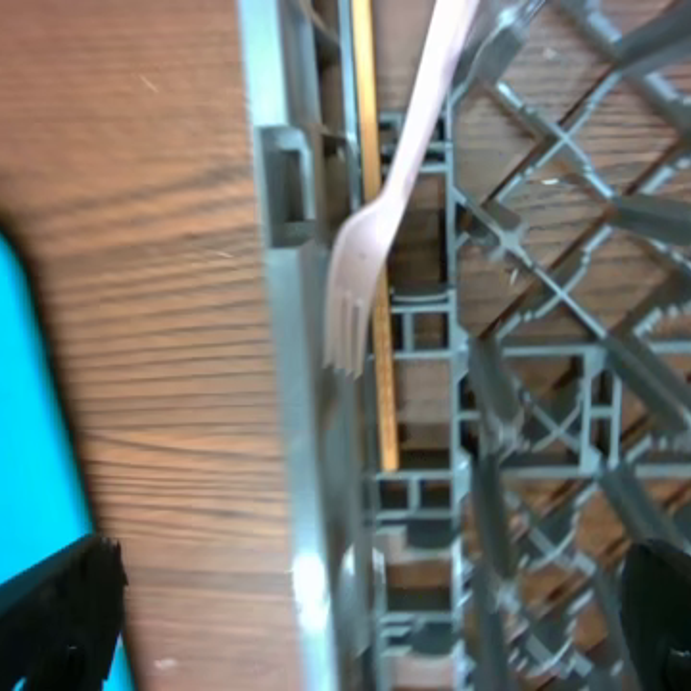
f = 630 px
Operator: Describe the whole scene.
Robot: A grey plastic rack or basket with a lattice base sits on a brown wood-grain surface, with a pale fork and a thin wooden stick lying in a narrow section along its side. Part of a bright blue object shows at the left edge. Dark gripper fingers are visible in the two lower corners.
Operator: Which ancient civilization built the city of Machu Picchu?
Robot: The Inca civilization built Machu Picchu in the 15th century.
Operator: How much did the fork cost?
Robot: Can't tell from the photo.
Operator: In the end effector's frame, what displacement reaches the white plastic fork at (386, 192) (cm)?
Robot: 0.4 cm to the right, 3.3 cm up and 12.2 cm forward
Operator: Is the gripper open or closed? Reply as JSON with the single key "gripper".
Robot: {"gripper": "open"}
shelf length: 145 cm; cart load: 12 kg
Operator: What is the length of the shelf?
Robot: 145 cm
